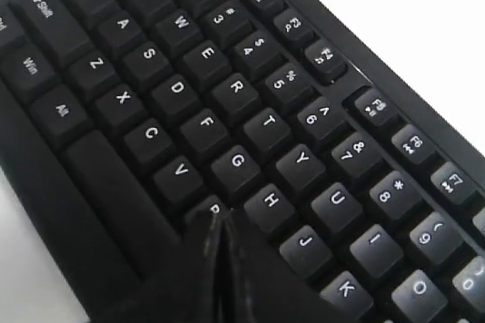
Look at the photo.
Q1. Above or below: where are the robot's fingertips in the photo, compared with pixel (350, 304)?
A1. Above

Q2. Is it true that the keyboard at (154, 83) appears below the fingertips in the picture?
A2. No

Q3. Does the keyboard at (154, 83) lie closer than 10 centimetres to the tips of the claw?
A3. Yes

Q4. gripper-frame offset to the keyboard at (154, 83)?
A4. Left: 2.5 centimetres, up: 3.3 centimetres and forward: 7.5 centimetres

